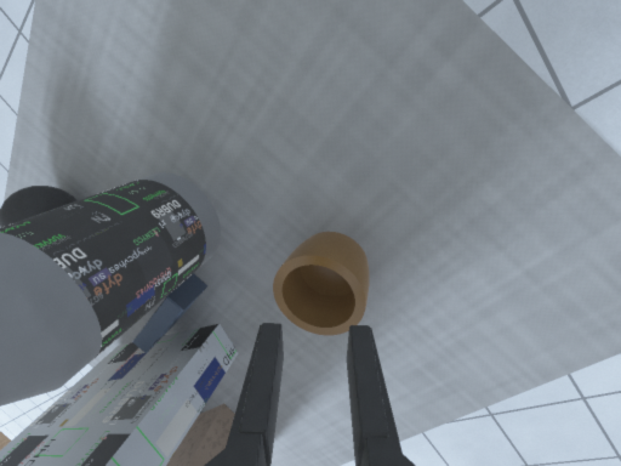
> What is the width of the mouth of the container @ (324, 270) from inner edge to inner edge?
1.4 inches
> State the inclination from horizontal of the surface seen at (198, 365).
90 degrees
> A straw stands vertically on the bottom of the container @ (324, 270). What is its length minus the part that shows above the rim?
0.9 inches
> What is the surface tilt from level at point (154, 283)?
90 degrees
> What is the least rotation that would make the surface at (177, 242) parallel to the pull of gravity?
0 degrees
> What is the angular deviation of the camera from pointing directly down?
30 degrees
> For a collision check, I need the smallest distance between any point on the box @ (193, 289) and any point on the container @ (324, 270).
2.6 inches
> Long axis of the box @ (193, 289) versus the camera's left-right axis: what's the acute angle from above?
50 degrees
